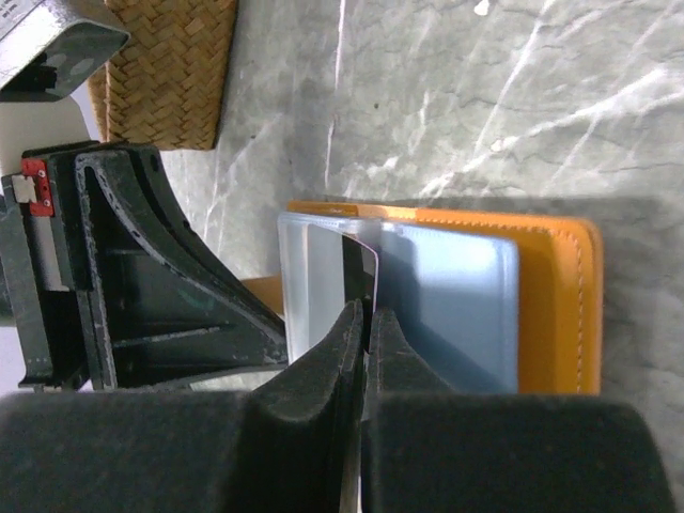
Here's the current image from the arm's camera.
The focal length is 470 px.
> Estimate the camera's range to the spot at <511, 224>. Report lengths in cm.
~10.9 centimetres
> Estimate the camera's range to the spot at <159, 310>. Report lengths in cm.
~20.9 centimetres
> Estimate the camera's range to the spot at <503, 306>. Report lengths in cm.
~10.7 centimetres
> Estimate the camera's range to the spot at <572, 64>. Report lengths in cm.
~9.7 centimetres
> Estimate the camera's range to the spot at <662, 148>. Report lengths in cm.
~8.3 centimetres
